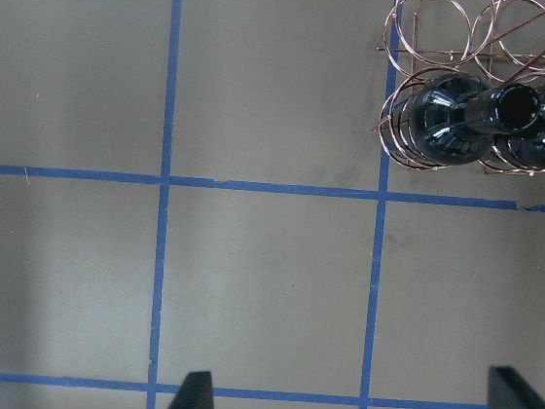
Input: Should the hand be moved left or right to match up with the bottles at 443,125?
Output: right
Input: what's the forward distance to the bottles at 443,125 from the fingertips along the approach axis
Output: 7.1 inches
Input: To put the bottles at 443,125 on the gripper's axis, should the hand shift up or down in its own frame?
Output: up
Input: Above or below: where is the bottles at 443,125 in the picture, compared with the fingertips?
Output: above
